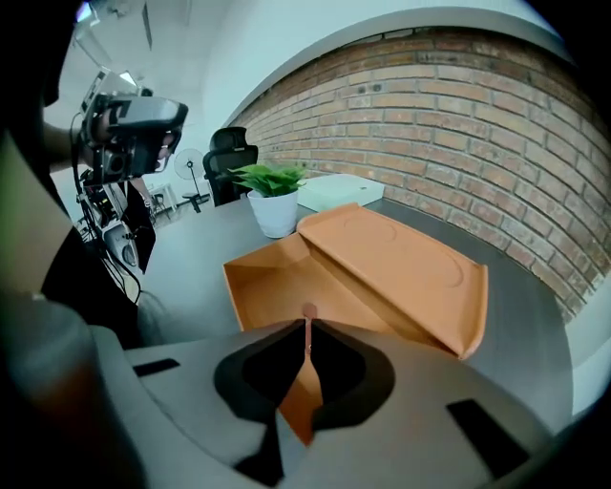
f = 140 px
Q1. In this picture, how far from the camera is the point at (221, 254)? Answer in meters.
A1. 0.289 m

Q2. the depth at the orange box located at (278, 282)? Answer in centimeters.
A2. 22.0 cm

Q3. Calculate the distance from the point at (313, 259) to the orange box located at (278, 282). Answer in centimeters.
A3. 7.5 cm

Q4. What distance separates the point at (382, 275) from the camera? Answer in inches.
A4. 5.6 in

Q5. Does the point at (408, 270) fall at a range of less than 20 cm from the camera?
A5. yep

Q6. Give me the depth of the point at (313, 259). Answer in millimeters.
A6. 255 mm

